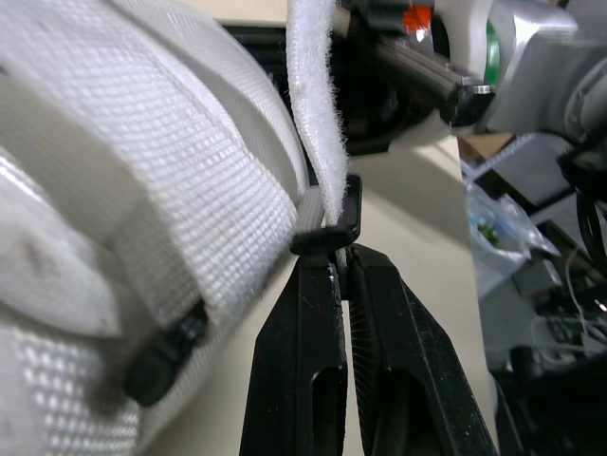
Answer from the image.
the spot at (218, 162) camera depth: 6 cm
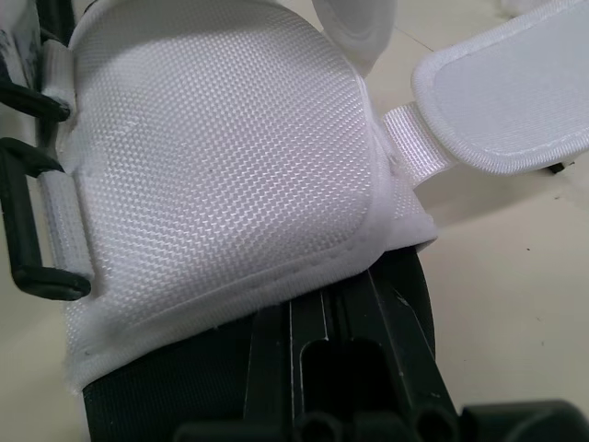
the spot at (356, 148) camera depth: 8 cm
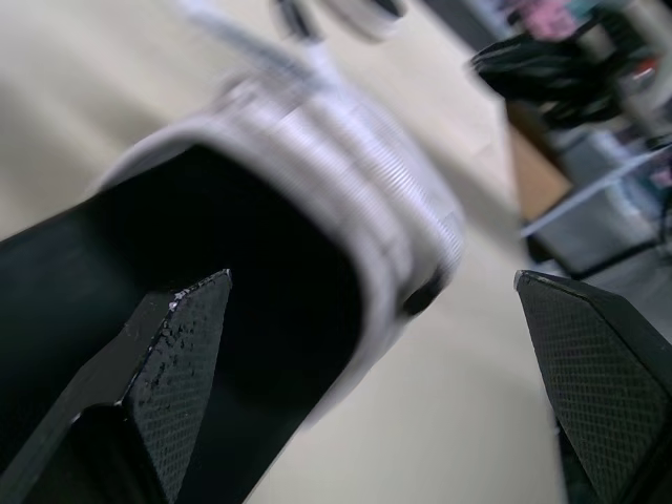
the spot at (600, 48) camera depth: 21 cm
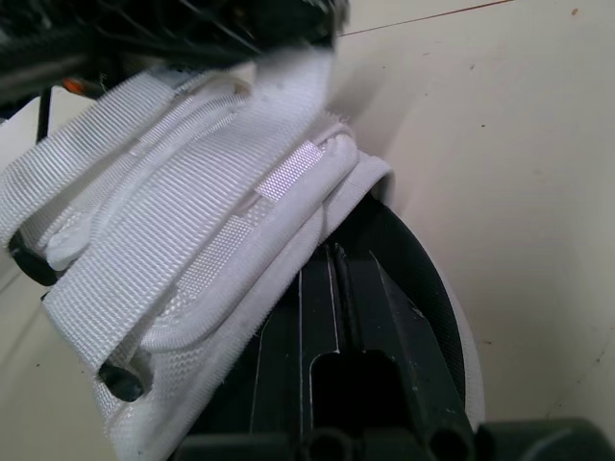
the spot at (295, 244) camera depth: 8 cm
